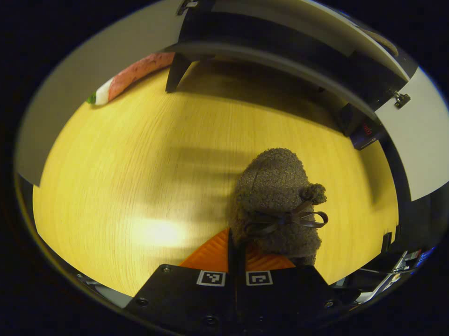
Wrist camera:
Query: What's nearer the camera in this picture, the surface at x=220, y=71 or the fuzzy brown shoe near x=277, y=205?
Result: the fuzzy brown shoe near x=277, y=205
Query: How much distance separates the camera from the surface at x=144, y=169?
Result: ~0.201 meters
Query: the surface at x=257, y=111 vs the surface at x=122, y=232, which is further away
Result: the surface at x=257, y=111
Query: Camera-to-surface at x=144, y=141 range?
Result: ~0.220 meters
Query: Give an estimate of the distance between the fuzzy brown shoe near x=277, y=205 and the surface at x=158, y=75.
Result: ~0.443 meters
Query: How far away from the viewer does the surface at x=158, y=75 sit?
Result: ~0.308 meters
